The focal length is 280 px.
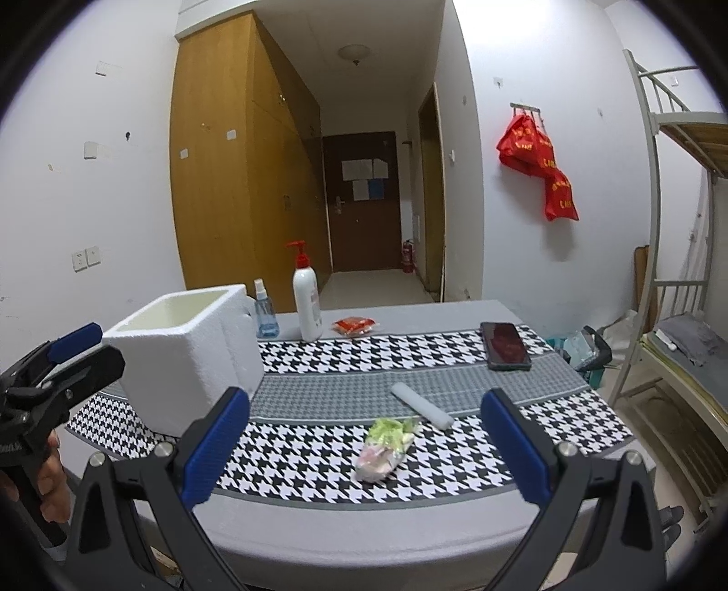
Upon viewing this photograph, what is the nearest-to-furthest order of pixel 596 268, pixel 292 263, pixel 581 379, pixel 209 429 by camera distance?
pixel 209 429 → pixel 581 379 → pixel 596 268 → pixel 292 263

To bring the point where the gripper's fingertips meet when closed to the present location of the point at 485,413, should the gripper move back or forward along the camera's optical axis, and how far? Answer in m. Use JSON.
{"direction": "back", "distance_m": 0.027}

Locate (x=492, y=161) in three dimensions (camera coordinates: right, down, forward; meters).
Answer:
(0.663, -0.768, 1.190)

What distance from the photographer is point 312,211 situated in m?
2.996

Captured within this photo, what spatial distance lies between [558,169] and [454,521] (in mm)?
1729

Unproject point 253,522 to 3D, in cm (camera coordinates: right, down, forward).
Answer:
(-11.0, 21.0, 19.9)

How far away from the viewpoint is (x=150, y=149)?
1088 millimetres

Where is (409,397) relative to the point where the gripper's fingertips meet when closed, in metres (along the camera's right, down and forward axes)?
(0.060, 0.084, 0.235)

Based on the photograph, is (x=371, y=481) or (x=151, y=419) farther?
(x=151, y=419)

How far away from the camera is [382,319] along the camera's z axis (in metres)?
0.639

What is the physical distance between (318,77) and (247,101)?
1.759 metres

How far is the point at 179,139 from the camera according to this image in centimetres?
124.3

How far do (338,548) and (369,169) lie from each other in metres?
4.080

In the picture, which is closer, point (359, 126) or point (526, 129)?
point (526, 129)

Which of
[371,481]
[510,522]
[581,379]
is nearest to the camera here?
[510,522]

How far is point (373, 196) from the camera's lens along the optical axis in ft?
12.340

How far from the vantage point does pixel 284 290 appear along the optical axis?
2029 mm

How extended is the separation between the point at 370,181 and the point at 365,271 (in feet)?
4.394

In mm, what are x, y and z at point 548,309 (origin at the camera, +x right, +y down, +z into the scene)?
(1142, -1, 1469)

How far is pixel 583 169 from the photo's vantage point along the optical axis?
113.5 cm

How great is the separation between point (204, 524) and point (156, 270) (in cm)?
161.1

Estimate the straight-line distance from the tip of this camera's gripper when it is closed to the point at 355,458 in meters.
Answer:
0.204

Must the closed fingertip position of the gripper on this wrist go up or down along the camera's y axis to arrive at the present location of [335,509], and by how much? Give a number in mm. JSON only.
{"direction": "down", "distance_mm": 159}

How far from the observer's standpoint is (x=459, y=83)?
3.957 ft

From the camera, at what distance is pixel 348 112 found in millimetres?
3292

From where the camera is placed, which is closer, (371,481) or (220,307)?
(371,481)

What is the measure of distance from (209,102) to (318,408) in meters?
1.852
